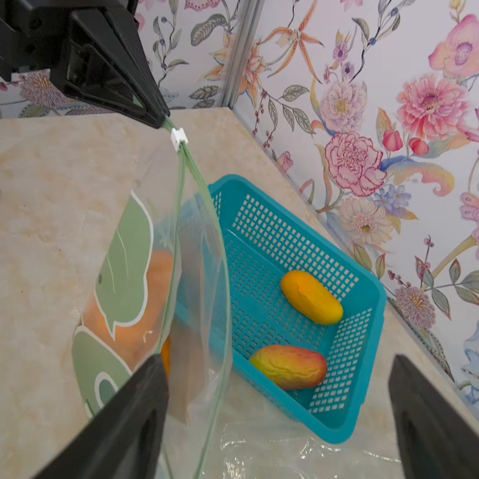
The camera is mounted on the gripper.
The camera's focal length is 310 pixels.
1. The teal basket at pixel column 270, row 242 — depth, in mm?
Roughly 590 millimeters
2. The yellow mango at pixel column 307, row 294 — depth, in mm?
Roughly 532 millimeters
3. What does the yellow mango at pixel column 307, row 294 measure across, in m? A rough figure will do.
Roughly 0.06 meters
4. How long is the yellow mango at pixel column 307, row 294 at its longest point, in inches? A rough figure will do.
Roughly 5 inches
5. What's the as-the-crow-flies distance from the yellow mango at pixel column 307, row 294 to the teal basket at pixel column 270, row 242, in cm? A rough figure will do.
Roughly 12 centimeters
